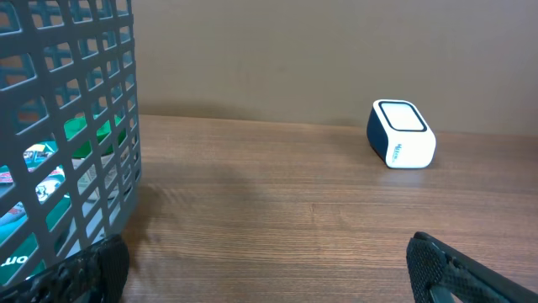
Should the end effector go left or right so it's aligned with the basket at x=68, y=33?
left
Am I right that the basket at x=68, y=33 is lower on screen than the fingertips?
no
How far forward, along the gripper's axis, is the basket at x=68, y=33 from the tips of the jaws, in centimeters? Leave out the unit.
11.5
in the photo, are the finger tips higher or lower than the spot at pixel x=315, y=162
lower
